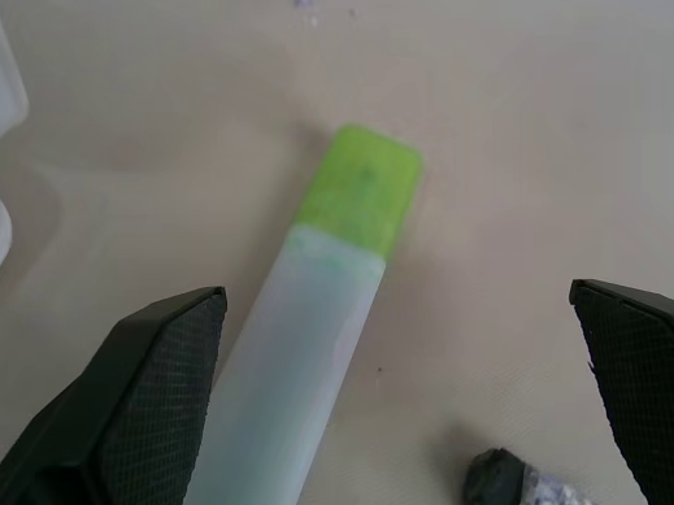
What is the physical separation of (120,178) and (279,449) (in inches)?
3.01

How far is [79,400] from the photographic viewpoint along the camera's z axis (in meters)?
0.062

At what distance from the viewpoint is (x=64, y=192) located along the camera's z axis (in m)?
0.124

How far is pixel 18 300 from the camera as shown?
0.372ft

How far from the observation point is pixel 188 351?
83 millimetres

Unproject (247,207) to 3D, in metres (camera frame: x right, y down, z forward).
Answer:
(-0.023, -0.012, 0.134)

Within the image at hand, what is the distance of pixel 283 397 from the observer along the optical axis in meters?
0.104

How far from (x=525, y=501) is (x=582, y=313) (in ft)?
0.131

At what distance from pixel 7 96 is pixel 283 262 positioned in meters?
0.077

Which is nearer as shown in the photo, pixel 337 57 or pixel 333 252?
pixel 333 252

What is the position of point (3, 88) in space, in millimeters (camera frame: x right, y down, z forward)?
(-79, -39, 124)

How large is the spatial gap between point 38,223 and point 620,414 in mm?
126

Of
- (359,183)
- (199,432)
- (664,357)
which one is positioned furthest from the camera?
(359,183)

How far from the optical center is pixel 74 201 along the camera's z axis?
124 mm

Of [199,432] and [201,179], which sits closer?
[199,432]

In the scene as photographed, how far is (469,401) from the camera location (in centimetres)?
12.1

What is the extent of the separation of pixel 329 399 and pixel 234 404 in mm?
19

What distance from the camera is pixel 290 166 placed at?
5.54 inches

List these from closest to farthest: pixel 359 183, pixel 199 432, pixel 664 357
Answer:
pixel 664 357
pixel 199 432
pixel 359 183

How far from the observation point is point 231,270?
0.126 metres

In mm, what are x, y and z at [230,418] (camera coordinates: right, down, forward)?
(-21, 33, 103)

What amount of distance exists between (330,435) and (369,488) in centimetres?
1.4
